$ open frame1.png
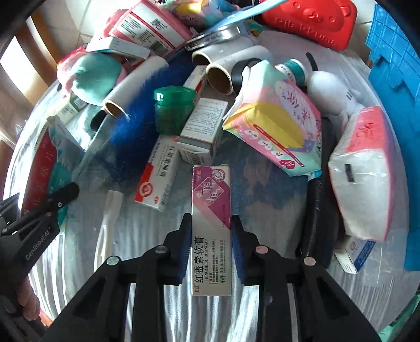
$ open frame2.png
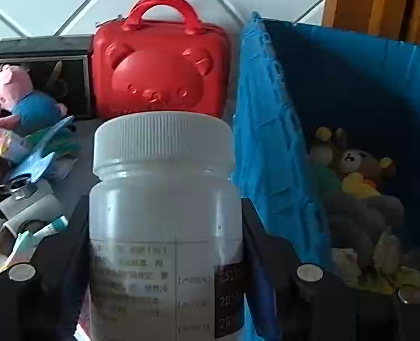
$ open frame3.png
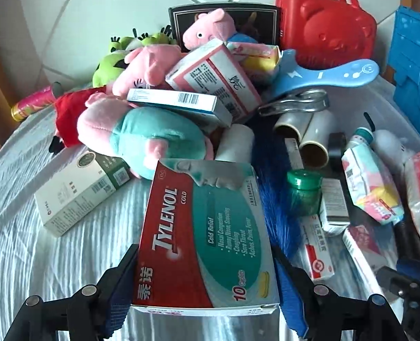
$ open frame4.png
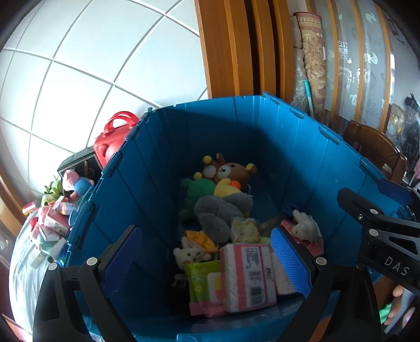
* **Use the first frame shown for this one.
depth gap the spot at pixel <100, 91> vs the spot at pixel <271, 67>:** 0.057 metres
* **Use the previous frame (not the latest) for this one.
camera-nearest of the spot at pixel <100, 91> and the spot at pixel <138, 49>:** the spot at pixel <138, 49>
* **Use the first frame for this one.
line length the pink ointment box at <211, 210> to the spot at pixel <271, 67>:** 0.129 metres
